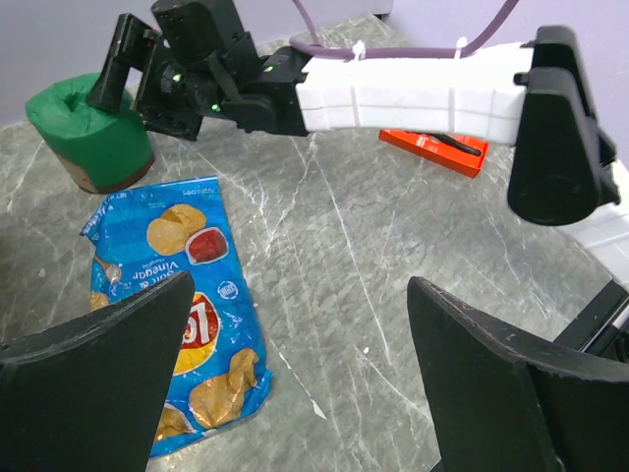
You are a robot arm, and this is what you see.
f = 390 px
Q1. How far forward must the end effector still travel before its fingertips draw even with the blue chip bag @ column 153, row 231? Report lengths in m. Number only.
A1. 0.227

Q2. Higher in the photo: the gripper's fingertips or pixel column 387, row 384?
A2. The gripper's fingertips.

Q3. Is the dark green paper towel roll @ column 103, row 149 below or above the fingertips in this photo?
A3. Above.

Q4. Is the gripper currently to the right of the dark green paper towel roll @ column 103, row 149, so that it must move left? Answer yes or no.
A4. Yes.

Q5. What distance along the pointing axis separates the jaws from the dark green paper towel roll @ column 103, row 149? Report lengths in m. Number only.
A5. 0.295

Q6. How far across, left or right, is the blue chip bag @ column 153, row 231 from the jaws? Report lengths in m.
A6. 0.196 left

